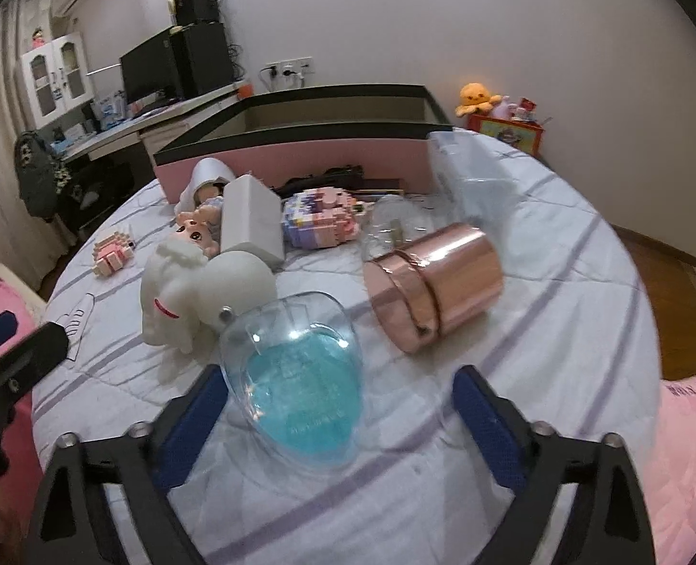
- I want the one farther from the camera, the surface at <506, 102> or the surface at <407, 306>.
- Depth comparison of the surface at <506, 102> and the surface at <407, 306>: the farther is the surface at <506, 102>.
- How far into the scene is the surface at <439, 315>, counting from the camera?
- The camera depth at the surface at <439, 315> is 115 millimetres.
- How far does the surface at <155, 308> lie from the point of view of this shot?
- The camera sees the surface at <155, 308> at a depth of 113 millimetres.
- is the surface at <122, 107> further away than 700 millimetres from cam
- Yes.
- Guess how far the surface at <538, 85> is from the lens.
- From the viewpoint of this photo, the surface at <538, 85> is 928 millimetres away.
